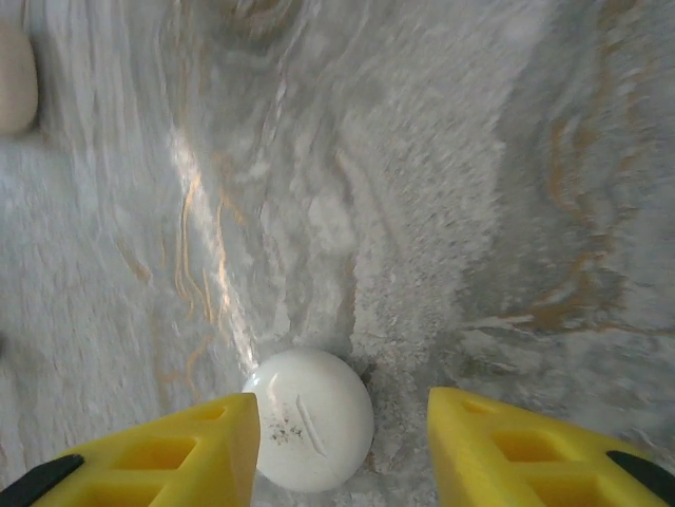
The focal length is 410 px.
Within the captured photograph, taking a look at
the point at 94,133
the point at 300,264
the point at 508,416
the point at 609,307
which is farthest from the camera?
the point at 94,133

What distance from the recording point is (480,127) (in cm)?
14.2

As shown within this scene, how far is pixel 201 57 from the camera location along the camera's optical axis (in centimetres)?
17.1

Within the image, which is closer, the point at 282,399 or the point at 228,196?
the point at 282,399

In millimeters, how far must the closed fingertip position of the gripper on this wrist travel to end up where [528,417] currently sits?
39

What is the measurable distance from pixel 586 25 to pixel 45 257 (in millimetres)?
241

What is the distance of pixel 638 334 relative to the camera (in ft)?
0.424

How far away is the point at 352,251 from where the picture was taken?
154mm

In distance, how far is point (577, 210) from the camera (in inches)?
5.27

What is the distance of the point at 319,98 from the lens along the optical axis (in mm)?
158

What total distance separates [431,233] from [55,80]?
0.189m

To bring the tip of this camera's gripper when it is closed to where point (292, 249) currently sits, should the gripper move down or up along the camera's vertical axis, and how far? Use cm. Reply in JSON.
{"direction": "up", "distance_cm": 3.7}

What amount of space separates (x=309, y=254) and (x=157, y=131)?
88mm

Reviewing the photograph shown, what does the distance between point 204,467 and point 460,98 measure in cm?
13.5

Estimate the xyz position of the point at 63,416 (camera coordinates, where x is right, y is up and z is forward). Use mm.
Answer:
(-129, -76, 191)

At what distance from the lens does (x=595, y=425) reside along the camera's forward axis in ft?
0.434

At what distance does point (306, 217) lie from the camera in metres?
0.159

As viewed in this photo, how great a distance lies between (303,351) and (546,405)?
84 mm

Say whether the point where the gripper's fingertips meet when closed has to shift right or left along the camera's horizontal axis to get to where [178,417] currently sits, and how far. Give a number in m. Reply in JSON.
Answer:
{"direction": "left", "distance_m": 0.031}

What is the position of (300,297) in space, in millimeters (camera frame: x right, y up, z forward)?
(-15, -17, 160)

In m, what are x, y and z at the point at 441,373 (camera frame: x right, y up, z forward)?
(0.036, -0.042, 0.145)

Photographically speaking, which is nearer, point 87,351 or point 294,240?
point 294,240

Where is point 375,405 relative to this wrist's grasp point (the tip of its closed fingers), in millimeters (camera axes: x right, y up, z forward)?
(13, -20, 58)

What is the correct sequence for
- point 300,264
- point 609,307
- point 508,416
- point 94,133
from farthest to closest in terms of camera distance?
point 94,133 > point 300,264 > point 609,307 > point 508,416

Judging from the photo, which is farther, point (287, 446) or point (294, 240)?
point (294, 240)

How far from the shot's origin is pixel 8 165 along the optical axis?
20.1 centimetres

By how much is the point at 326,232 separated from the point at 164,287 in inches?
3.01
